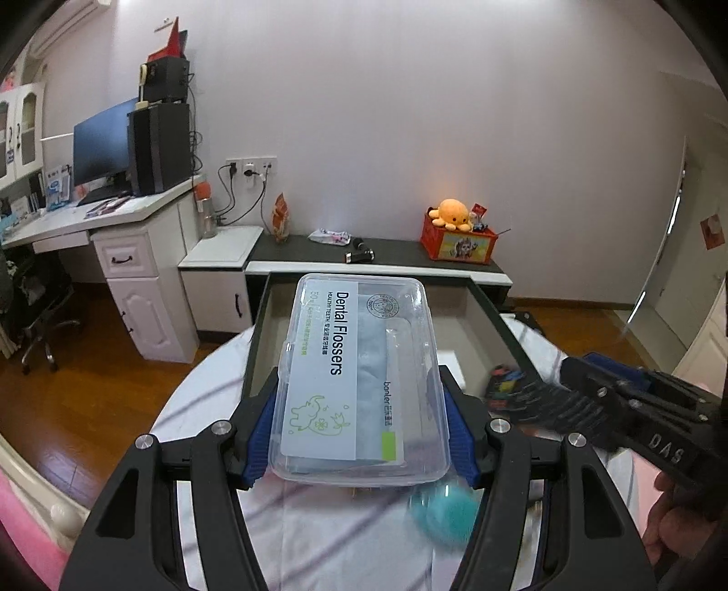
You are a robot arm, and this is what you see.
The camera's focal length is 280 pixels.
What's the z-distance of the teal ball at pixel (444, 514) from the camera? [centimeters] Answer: Maybe 15.7 centimetres.
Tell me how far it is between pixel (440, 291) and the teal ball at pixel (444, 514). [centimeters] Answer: Roughly 29.7 centimetres.
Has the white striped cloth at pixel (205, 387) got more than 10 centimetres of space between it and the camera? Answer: yes
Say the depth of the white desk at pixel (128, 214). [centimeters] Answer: Roughly 67.4 centimetres from the viewpoint.
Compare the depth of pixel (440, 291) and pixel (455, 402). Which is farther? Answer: The more distant is pixel (440, 291).
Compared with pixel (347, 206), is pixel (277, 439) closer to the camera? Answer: yes
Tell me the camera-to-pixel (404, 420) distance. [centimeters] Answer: Its depth is about 8.7 centimetres.
